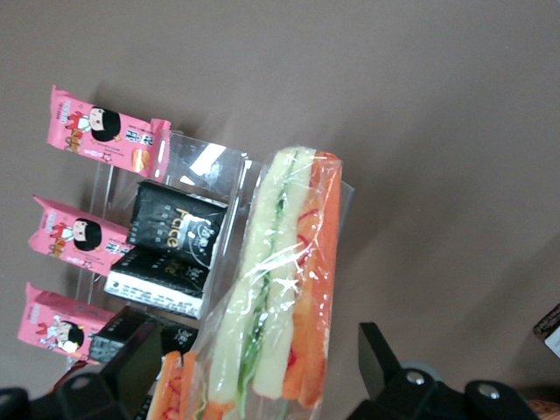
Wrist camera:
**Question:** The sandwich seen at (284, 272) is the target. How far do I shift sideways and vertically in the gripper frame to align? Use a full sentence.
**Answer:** Aligning the claw with the sandwich seen at (284, 272) in the tool frame takes 1.0 cm right and 2.2 cm up.

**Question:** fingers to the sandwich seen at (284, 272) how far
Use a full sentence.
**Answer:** The gap between the jaw tips and the sandwich seen at (284, 272) is about 2.7 cm.

